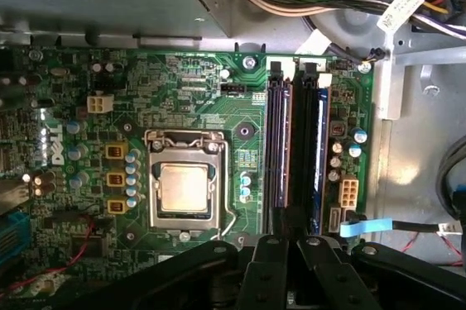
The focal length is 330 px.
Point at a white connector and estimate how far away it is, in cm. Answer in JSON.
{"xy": [100, 103], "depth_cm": 19.6}
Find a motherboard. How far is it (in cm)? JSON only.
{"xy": [139, 156], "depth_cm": 21.0}
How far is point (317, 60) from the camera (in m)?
0.20
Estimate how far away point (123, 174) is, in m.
0.21
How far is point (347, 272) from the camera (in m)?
0.09
